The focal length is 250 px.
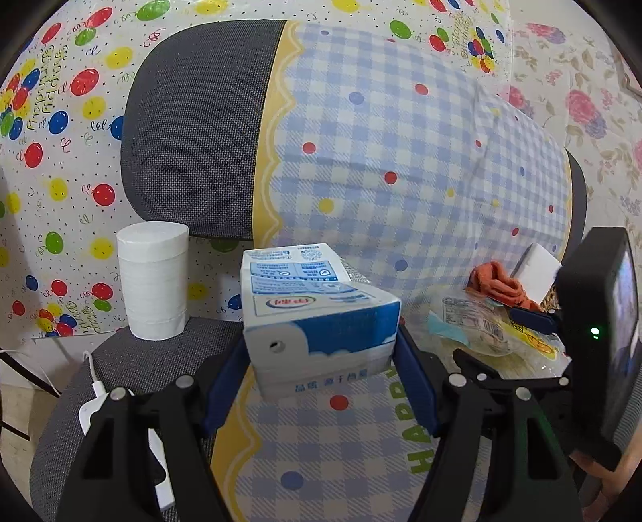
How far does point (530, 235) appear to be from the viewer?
300 millimetres

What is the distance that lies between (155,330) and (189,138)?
0.627 ft

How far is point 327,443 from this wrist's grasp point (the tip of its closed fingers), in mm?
94

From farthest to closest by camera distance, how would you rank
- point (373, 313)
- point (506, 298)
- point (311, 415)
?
point (506, 298) > point (311, 415) > point (373, 313)

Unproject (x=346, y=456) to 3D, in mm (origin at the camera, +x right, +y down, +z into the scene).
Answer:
(19, 133, 141)

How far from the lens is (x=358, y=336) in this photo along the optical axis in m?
0.10

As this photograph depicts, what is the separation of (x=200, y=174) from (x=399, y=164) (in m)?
0.20

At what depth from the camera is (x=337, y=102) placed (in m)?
0.20

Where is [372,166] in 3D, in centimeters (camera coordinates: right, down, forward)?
(5.1, -10.1, 22.1)

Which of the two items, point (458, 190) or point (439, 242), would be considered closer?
point (458, 190)

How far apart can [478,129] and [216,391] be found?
353 millimetres

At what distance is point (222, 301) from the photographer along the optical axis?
452 mm

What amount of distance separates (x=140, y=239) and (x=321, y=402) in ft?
0.67

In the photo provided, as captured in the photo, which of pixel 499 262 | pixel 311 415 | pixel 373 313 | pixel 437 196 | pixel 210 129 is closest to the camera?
pixel 373 313

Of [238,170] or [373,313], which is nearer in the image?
[373,313]

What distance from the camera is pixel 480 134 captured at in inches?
8.87

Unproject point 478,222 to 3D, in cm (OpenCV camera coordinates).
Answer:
(21.0, -6.4, 27.5)

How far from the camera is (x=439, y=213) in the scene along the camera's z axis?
24.4cm

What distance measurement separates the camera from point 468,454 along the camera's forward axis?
0.04 metres

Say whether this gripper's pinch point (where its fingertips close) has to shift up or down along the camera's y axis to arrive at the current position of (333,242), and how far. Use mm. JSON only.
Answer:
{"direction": "up", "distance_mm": 65}

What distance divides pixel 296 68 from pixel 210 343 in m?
0.29

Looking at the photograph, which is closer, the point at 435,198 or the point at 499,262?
the point at 435,198

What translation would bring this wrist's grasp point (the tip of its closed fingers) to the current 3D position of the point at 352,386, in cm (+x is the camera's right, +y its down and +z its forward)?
(2.9, 6.6, 6.8)

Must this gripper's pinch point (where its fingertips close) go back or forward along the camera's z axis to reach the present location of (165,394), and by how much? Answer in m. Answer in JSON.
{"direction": "back", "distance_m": 0.069}

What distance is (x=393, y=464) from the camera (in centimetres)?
13.2

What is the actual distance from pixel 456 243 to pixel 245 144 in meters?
0.26

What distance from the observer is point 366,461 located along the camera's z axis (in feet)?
0.45
